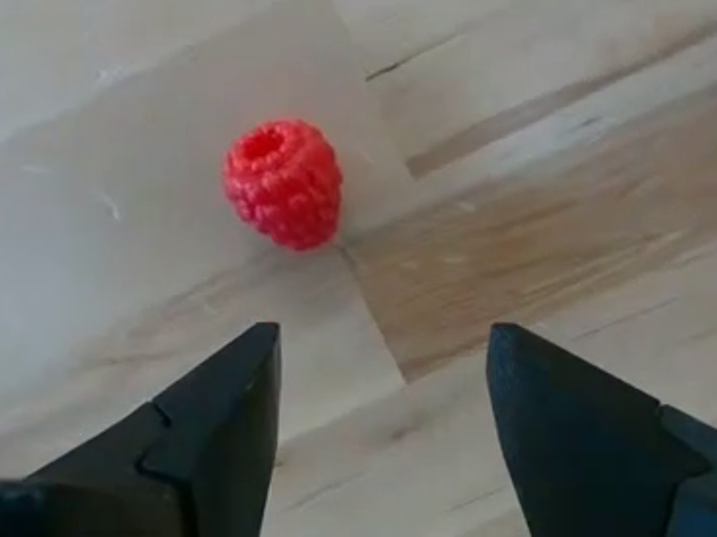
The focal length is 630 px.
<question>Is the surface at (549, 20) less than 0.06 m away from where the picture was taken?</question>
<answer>no</answer>
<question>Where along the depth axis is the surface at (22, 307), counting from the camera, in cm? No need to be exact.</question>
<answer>14 cm</answer>
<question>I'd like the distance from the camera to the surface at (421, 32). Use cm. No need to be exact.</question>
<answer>13 cm</answer>
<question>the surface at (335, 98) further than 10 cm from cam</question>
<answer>yes</answer>
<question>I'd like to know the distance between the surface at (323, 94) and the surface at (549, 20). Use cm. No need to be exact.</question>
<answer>5 cm</answer>
